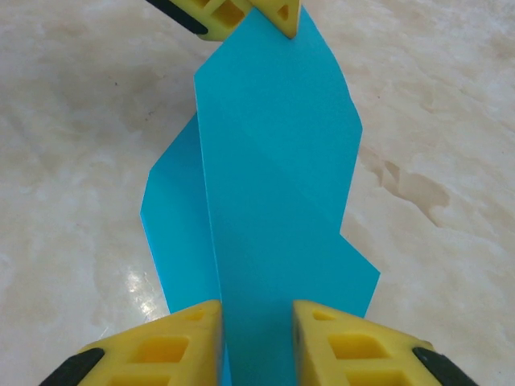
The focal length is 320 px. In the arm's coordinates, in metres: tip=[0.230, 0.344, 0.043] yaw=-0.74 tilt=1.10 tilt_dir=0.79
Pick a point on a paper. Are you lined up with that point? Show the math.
Paper: at (273, 185)
Spot straight below the gripper: (259, 315)
Gap right in the picture ≈ 0.004 m
Gap up in the picture ≈ 0.037 m
Picture right, in the arm's axes = (cos(yaw), sin(yaw)) = (cos(-0.74), sin(-0.74)) = (0.738, -0.674)
Picture up, in the arm's axes = (-sin(yaw), cos(yaw)) = (0.674, 0.738)
Move = gap right × picture right + gap up × picture up = 0.004 × (0.738, -0.674) + 0.037 × (0.674, 0.738) = (0.028, 0.025) m
New position = tip + move = (0.230, 0.344) + (0.028, 0.025) = (0.258, 0.369) m
Length of the move = √(0.028² + 0.025²) = 0.038 m
Lined up (within 0.02 m)? 0.038 ≥ 0.02, so no
